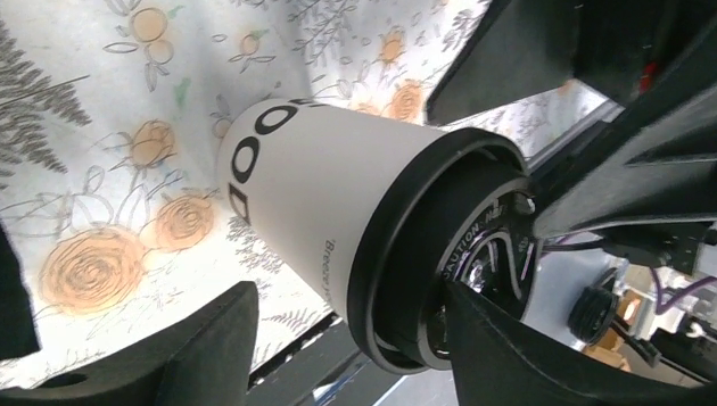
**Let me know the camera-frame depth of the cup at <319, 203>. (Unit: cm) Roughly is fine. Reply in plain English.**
The cup at <319, 203> has a depth from the camera of 16 centimeters.

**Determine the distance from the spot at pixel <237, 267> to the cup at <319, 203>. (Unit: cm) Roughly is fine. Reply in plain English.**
The segment joining the spot at pixel <237, 267> and the cup at <319, 203> has a length of 11 centimeters.

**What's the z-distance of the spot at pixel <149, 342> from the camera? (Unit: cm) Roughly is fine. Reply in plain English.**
In this image, the depth of the spot at pixel <149, 342> is roughly 9 centimeters.

